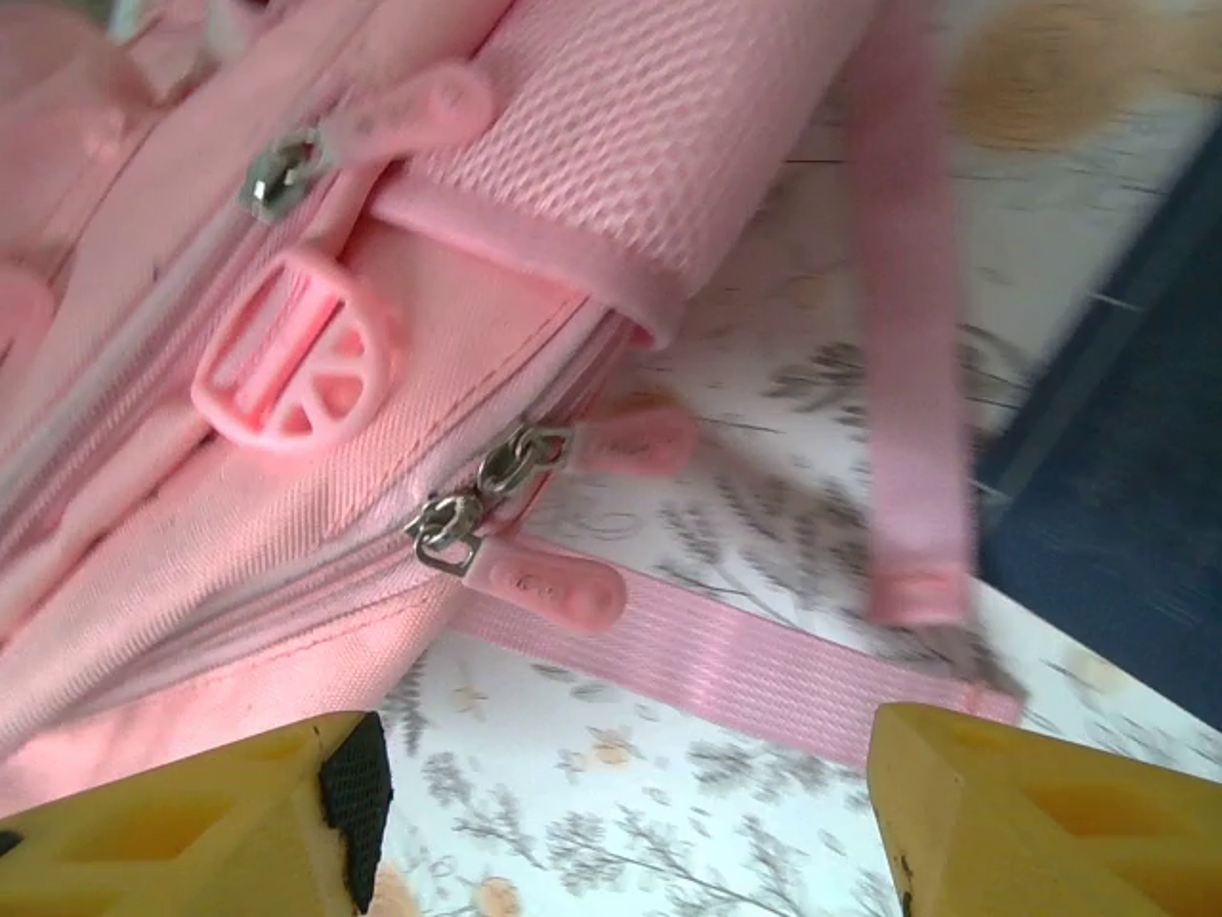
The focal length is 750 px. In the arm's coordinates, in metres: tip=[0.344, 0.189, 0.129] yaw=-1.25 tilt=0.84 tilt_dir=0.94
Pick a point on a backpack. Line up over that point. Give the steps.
Backpack: at (337, 256)
Spot straight below the gripper: (871, 677)
Gap right in the image ≈ -0.052 m
Gap up in the image ≈ 0.078 m
Image right, in the arm's axes = (cos(yaw), sin(yaw)) = (cos(-1.25), sin(-1.25)) = (0.315, -0.949)
Image up, in the arm's axes = (-sin(yaw), cos(yaw)) = (0.949, 0.315)
Move = gap right × image right + gap up × image up = -0.052 × (0.315, -0.949) + 0.078 × (0.949, 0.315) = (0.058, 0.074) m
New position = tip + move = (0.344, 0.189) + (0.058, 0.074) = (0.402, 0.263) m
Distance to move = √(0.058² + 0.074²) = 0.094 m
Lined up to begin with (within 0.02 m)? 0.094 ≥ 0.02, so no
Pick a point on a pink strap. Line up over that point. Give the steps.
Pink strap: at (898, 163)
Spot straight below the gripper: (871, 677)
Gap right in the image ≈ 0.021 m
Gap up in the image ≈ 0.136 m
Image right, in the arm's axes = (cos(yaw), sin(yaw)) = (cos(-1.25), sin(-1.25)) = (0.315, -0.949)
Image up, in the arm's axes = (-sin(yaw), cos(yaw)) = (0.949, 0.315)
Move = gap right × image right + gap up × image up = 0.021 × (0.315, -0.949) + 0.136 × (0.949, 0.315) = (0.136, 0.023) m
New position = tip + move = (0.344, 0.189) + (0.136, 0.023) = (0.480, 0.212) m
Distance to move = √(0.136² + 0.023²) = 0.138 m
Lined up to begin with (within 0.02 m)? 0.138 ≥ 0.02, so no
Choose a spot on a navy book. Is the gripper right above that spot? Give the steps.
Navy book: at (1100, 482)
Spot straight below the gripper: (871, 677)
Gap right in the image ≈ 0.056 m
Gap up in the image ≈ 0.042 m
Image right, in the arm's axes = (cos(yaw), sin(yaw)) = (cos(-1.25), sin(-1.25)) = (0.315, -0.949)
Image up, in the arm's axes = (-sin(yaw), cos(yaw)) = (0.949, 0.315)
Move = gap right × image right + gap up × image up = 0.056 × (0.315, -0.949) + 0.042 × (0.949, 0.315) = (0.057, -0.040) m
New position = tip + move = (0.344, 0.189) + (0.057, -0.040) = (0.401, 0.149) m
Distance to move = √(0.057² + (-0.040)²) = 0.070 m
Lined up (within 0.02 m)? 0.070 ≥ 0.02, so no
